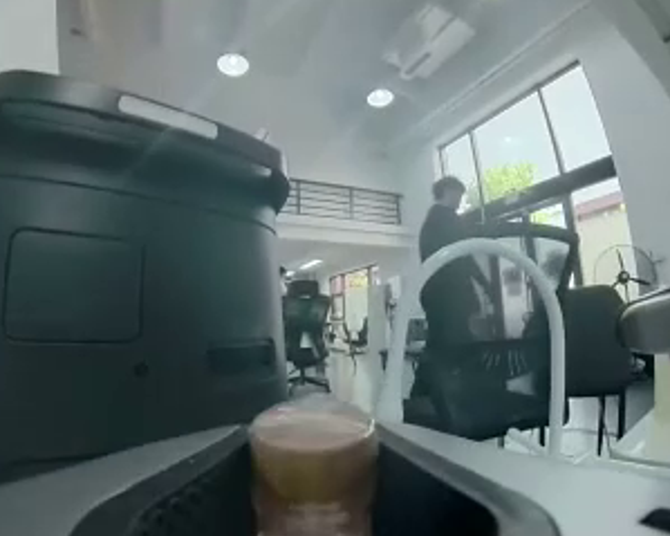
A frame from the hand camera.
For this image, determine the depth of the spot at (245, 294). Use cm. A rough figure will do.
48 cm.
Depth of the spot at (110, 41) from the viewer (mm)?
4750 mm.
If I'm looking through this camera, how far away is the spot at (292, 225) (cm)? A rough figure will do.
649 cm.
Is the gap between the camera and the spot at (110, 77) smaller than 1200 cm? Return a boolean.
True
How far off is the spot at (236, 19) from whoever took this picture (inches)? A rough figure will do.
193 in.
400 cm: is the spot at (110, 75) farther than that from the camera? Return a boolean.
True
